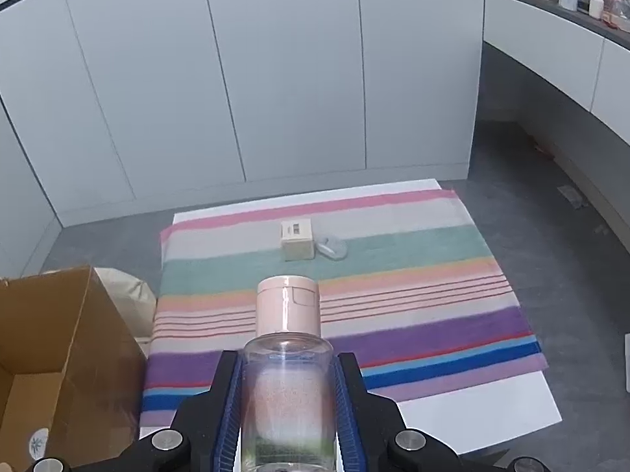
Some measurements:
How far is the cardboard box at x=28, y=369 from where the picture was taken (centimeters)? 58.1 cm
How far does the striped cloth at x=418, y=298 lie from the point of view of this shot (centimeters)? 57.5 cm
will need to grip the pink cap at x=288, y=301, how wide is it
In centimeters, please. 1.9 cm
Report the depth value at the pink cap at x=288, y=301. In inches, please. 4.7 in
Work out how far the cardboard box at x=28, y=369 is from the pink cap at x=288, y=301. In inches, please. 26.3 in
